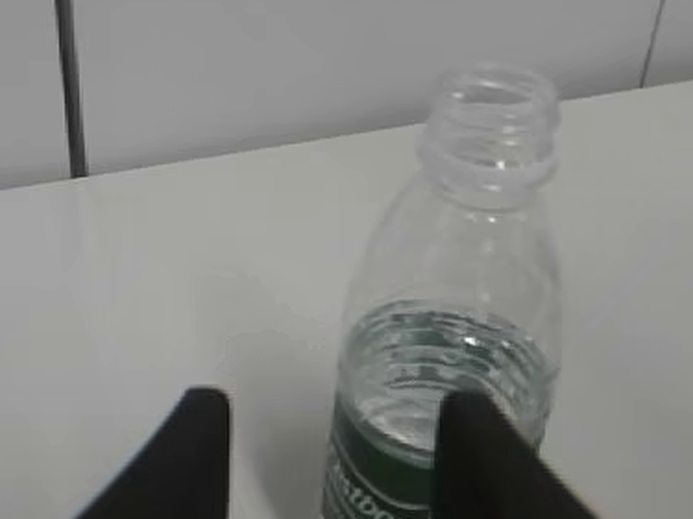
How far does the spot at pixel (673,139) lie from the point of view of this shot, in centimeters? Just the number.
56.8

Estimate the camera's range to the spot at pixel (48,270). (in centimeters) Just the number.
41.8

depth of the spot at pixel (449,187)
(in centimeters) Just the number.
21.2

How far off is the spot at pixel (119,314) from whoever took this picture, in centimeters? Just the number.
39.4

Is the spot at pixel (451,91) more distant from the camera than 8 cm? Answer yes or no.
yes

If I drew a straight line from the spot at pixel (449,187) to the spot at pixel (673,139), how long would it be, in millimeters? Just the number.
403

